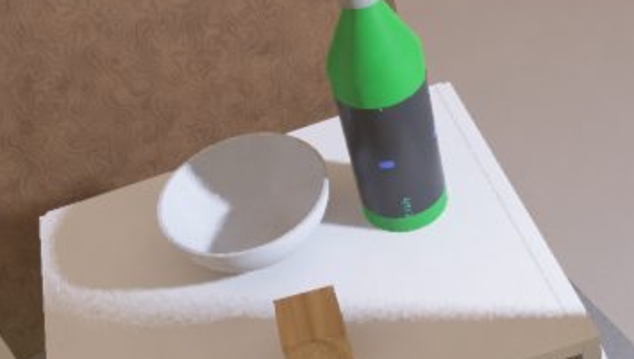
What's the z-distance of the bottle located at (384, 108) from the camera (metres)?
Its depth is about 0.67 meters.

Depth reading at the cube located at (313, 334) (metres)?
Depth: 0.65 meters.

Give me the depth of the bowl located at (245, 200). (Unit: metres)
Close to 0.81 meters.

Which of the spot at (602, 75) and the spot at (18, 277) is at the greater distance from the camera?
That's the spot at (602, 75).

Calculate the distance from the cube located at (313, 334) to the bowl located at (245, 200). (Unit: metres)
Somewhere around 0.19 meters.

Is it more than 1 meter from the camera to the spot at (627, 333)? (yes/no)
Yes

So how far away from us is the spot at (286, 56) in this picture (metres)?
That's 1.32 meters.

